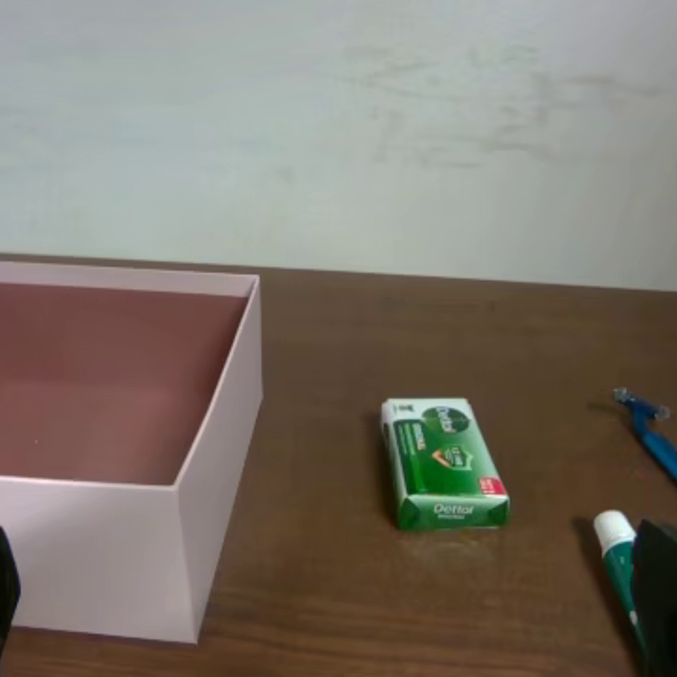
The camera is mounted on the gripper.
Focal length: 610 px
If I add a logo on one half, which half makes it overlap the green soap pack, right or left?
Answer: Right
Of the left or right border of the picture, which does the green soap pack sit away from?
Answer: Left
